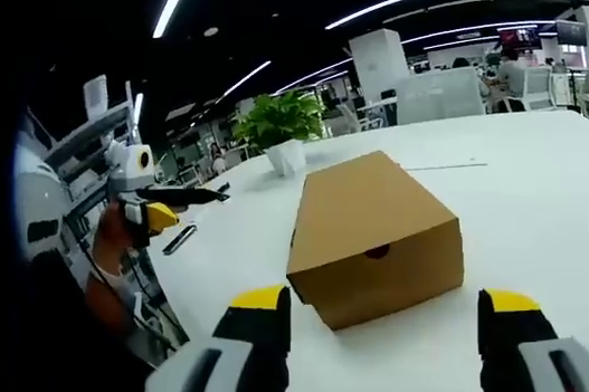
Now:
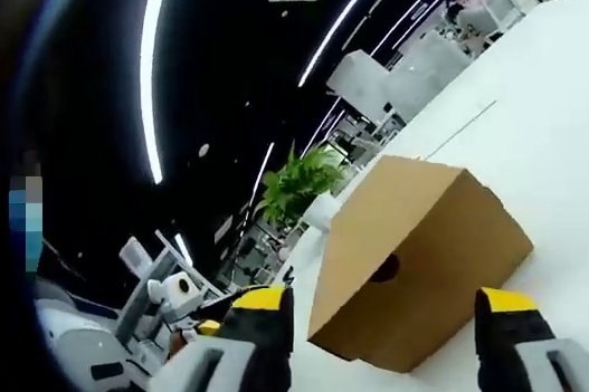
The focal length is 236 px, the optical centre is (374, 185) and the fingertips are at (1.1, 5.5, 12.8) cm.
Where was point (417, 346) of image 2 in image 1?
[362, 315]
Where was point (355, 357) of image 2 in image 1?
[309, 303]
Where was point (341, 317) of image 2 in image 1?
[321, 269]
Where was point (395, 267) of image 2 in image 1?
[384, 253]
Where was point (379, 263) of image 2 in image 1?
[376, 245]
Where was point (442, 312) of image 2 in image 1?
[393, 297]
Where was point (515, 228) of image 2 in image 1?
[461, 267]
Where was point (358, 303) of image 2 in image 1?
[341, 265]
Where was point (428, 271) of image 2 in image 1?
[401, 266]
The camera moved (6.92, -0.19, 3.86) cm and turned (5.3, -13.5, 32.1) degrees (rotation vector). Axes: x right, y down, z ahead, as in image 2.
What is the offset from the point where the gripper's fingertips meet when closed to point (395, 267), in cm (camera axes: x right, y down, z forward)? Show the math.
Same point in image 1: (384, 253)
Lens distortion: small
Without the rotation = (384, 253) rotated by (-5.3, 13.5, -32.1) degrees = (484, 248)
Shift in x = 484 - 395 = 89 px
Pixels from centre = 484 - 374 = 110 px
Depth = (focal length * move right - pixels from centre * move ahead) / shift = (236 * 6.92 - 110 * 3.86) / 89 = (1633.12 - 424.6) / 89 = 1208.52 / 89 = 13.6 cm
Right of the camera ≈ 1.3 cm
Down from the camera ≈ 4.9 cm
From the fingertips = (right, down, depth) - fingertips = (1.3, 4.9, 13.6) - (1.1, 5.5, 12.8) = (0.2, -0.6, 0.8) cm
Between the fingers? maybe
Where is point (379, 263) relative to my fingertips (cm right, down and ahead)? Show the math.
Same point in image 1: (376, 245)
Lens distortion: small
Without the rotation = (376, 245) rotated by (-5.3, 13.5, -32.1) degrees = (472, 244)
Shift in x = 472 - 379 = 93 px
Pixels from centre = 472 - 374 = 98 px
Depth = (focal length * move right - pixels from centre * move ahead) / shift = (236 * 6.92 - 98 * 3.86) / 93 = (1633.12 - 378.28) / 93 = 1254.84 / 93 = 13.5 cm
Right of the camera ≈ 0.3 cm
Down from the camera ≈ 4.6 cm
From the fingertips = (right, down, depth) - fingertips = (0.3, 4.6, 13.5) - (1.1, 5.5, 12.8) = (-0.8, -0.9, 0.7) cm
Between the fingers? maybe
